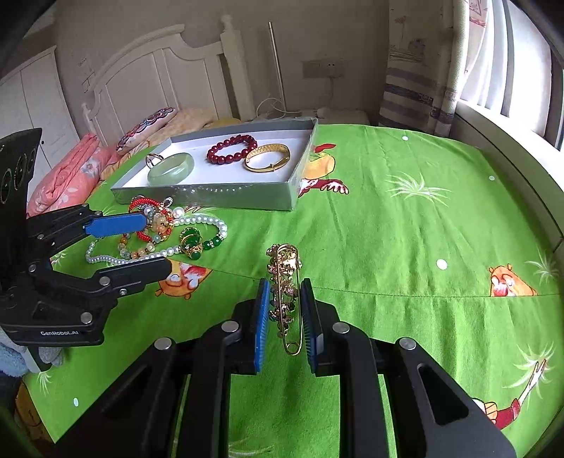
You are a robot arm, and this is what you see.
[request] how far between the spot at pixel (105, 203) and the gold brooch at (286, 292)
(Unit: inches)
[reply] Just about 15.0 inches.
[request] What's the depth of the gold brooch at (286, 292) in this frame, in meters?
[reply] Close to 0.117 meters.
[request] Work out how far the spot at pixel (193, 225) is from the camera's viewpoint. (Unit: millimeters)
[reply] Depth: 206 millimeters.
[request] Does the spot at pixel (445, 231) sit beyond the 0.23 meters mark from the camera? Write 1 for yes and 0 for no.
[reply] 0
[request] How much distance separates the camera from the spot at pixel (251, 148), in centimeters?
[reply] Its depth is about 28.3 centimeters.
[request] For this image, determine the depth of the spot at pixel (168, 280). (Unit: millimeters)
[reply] Depth: 162 millimeters.
